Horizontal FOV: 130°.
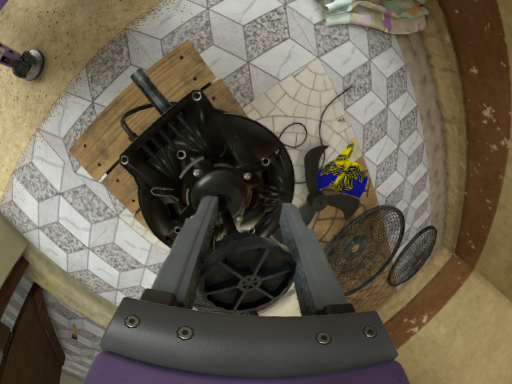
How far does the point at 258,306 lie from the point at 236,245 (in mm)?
47

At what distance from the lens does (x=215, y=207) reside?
151 millimetres

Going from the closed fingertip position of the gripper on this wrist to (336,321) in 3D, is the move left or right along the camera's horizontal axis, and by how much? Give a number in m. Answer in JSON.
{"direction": "right", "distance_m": 0.029}

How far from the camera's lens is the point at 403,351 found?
1.156 meters

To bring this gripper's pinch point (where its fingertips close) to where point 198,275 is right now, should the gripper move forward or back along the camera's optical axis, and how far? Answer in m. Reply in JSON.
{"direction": "back", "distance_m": 0.073}

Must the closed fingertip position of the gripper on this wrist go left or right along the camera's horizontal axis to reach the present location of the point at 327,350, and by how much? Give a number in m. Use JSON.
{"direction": "right", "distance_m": 0.024}

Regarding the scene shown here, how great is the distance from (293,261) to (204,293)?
46 millimetres

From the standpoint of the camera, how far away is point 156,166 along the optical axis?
0.521 feet

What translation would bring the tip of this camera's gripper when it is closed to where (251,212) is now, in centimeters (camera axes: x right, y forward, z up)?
(0.1, 3.3, -0.5)

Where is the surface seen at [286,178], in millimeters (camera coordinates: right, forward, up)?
(27, 196, 12)

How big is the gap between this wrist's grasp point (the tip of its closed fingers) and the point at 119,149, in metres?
0.247

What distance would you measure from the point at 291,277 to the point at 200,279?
0.047m

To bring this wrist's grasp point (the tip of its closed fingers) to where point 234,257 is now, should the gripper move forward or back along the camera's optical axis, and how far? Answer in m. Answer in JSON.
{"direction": "back", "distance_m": 0.068}

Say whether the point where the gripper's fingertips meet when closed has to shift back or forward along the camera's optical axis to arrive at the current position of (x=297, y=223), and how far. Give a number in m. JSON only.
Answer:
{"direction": "back", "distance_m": 0.032}

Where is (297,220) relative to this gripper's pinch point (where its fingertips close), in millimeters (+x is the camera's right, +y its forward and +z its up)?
(31, -28, -5)

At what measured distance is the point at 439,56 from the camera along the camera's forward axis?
628 mm

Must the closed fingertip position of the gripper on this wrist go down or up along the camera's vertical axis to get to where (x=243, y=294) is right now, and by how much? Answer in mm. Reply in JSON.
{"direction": "down", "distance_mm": 38}

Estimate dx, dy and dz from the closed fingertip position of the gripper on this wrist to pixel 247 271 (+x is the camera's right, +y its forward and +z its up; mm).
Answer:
(1, -65, -24)

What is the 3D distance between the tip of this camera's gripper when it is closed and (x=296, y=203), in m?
0.643

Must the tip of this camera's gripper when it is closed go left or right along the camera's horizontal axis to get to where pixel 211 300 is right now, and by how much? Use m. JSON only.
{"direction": "left", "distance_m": 0.018}
